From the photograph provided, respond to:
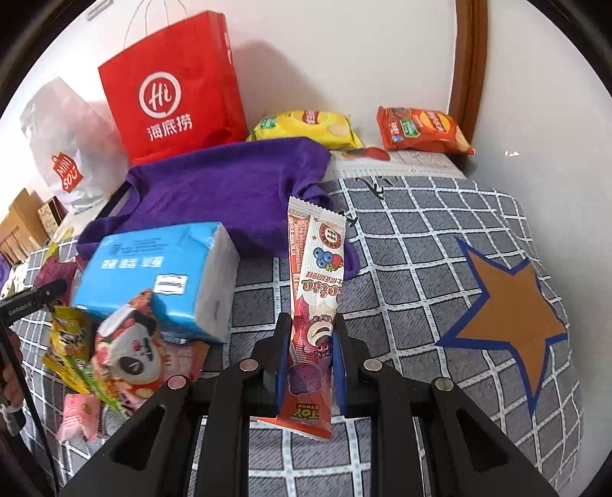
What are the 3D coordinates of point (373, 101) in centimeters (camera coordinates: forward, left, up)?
(40.1, -13.1, 33.5)

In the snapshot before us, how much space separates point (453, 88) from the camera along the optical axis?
0.351 m

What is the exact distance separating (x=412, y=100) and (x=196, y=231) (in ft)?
1.663

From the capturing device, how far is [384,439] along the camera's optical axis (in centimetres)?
4.4

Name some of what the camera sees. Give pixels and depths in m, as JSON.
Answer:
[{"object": "panda snack", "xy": [130, 344], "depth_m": 0.096}, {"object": "checked blanket", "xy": [421, 245], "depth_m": 0.220}, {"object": "orange star", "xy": [509, 306], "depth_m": 0.164}, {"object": "blue tissue pack", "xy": [161, 272], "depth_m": 0.143}]

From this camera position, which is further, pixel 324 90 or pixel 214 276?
pixel 324 90

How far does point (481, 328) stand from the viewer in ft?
0.509

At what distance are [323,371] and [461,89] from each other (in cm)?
58.2

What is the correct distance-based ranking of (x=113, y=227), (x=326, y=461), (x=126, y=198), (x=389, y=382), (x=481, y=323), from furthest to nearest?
1. (x=126, y=198)
2. (x=113, y=227)
3. (x=481, y=323)
4. (x=326, y=461)
5. (x=389, y=382)

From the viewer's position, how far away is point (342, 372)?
0.075 metres

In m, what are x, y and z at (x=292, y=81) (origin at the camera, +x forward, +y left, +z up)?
(0.366, 0.036, 0.352)

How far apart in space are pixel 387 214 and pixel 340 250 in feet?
0.506

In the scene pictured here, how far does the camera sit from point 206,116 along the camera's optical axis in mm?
293

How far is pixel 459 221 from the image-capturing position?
24.0cm

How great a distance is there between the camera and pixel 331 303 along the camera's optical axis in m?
0.111

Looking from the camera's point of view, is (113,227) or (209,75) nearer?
(209,75)

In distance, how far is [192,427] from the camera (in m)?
0.054

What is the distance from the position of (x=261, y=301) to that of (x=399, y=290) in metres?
0.116
